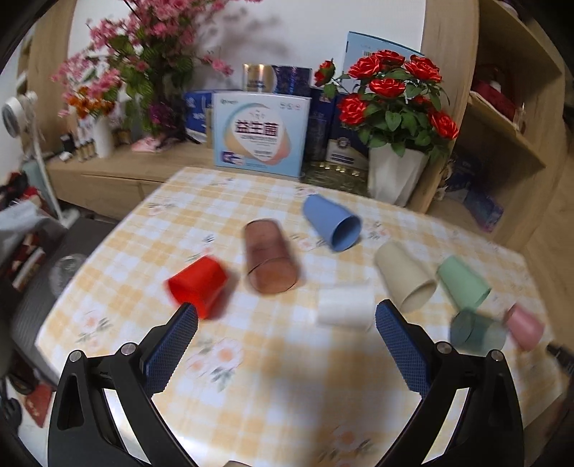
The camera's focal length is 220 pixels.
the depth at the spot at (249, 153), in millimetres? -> 603mm
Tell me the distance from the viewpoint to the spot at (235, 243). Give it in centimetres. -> 36.4cm
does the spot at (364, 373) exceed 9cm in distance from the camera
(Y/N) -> Y
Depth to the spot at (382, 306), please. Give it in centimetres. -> 10.3cm
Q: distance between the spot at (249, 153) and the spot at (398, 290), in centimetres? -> 52.7cm
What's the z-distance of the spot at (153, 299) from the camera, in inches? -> 10.2in
